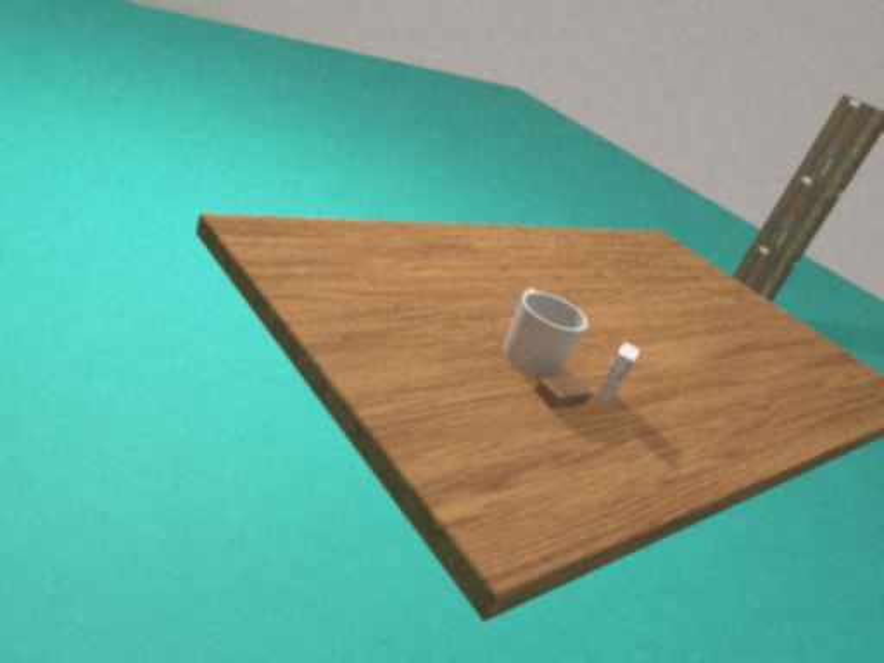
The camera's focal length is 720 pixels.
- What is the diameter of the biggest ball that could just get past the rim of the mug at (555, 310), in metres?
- 0.070 m
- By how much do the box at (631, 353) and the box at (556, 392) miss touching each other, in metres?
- 0.023 m
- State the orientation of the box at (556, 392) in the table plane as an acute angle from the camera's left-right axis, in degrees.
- 33°
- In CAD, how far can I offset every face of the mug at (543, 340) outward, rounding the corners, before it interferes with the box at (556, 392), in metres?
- 0.017 m
